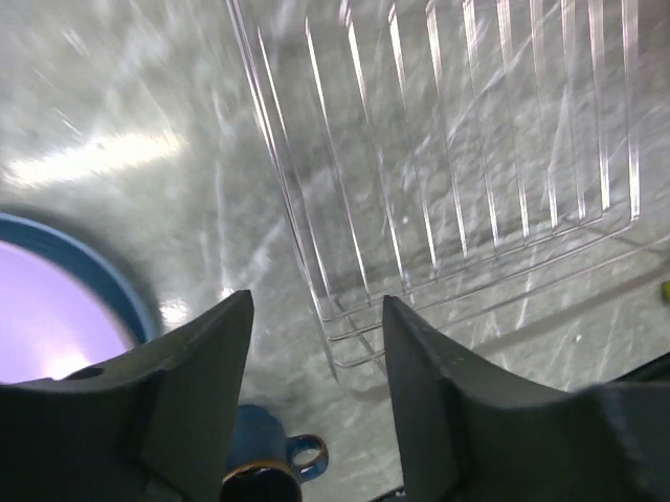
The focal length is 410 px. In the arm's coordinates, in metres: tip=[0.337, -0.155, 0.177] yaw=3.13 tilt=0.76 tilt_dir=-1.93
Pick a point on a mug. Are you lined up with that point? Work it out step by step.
Mug: at (264, 471)
Where the gripper would land if lowered straight down: (257, 239)
Gap right in the picture ≈ -0.008 m
Gap up in the picture ≈ -0.141 m
Picture right, in the arm's axes = (cos(yaw), sin(yaw)) = (cos(3.13), sin(3.13)) = (-1.000, 0.012)
Picture up, in the arm's axes = (-sin(yaw), cos(yaw)) = (-0.012, -1.000)
Move = gap right * picture right + gap up * picture up = -0.008 * (-1.000, 0.012) + (-0.141) * (-0.012, -1.000) = (0.010, 0.141) m
New position = tip + move = (0.337, -0.155) + (0.010, 0.141) = (0.347, -0.014) m
Length of the move = sqrt(0.010^2 + 0.141^2) = 0.141 m
Lined up (within 0.02 m)? 0.141 >= 0.02, so no
